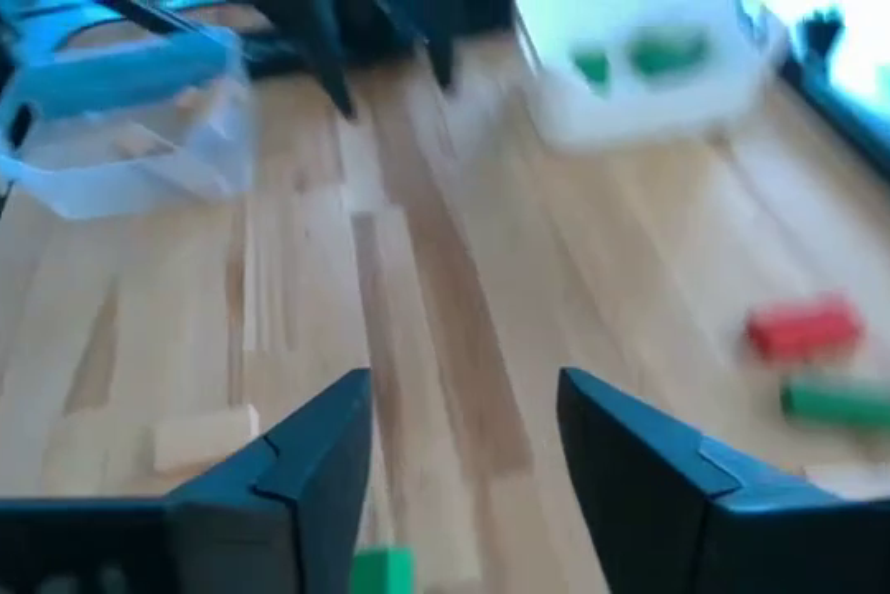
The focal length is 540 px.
> To aim at the plain wood block at <200, 438>, where should the TCP go, across and up or down? (in metres) Roughly is fine.
left 0.15, down 0.14
> For this image, determine the depth of the red block at <796, 330>. (in metres) Roughly is fine.
0.33
> I need to center on the red block at <796, 330>. Shift left or right?
right
> Compute the left/right, up/down and forward/back components of the move to the green block at <874, 406>, in the hand frame. (in metres) Roughly is fine.
right 0.25, down 0.11, forward 0.17
> How far does the TCP still need to travel forward to reach the level of the plain wood block at <200, 438>? (in metres) Roughly is fine.
0.18
